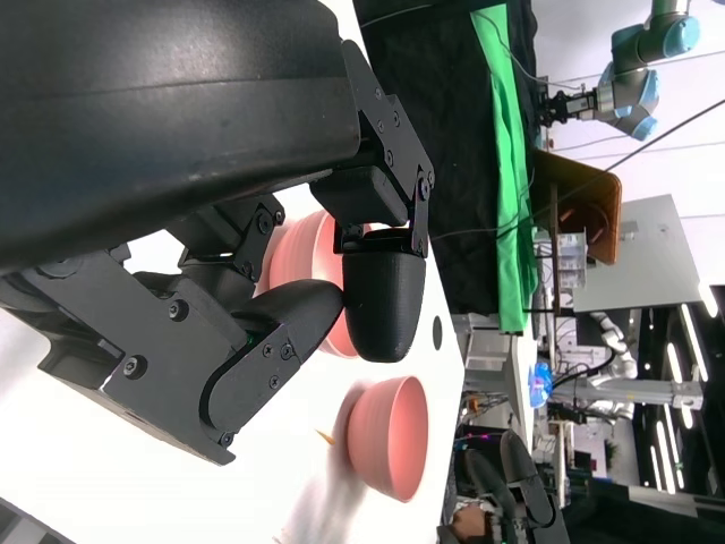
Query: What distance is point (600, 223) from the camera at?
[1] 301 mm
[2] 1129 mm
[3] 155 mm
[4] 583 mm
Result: 2
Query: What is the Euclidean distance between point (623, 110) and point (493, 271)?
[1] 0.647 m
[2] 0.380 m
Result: 1
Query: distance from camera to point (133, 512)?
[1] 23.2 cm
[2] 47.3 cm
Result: 1
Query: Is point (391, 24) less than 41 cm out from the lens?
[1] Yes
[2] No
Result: 2
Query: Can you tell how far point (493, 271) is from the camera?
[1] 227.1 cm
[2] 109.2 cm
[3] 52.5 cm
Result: 2
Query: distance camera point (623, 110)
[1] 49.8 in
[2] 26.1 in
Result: 1
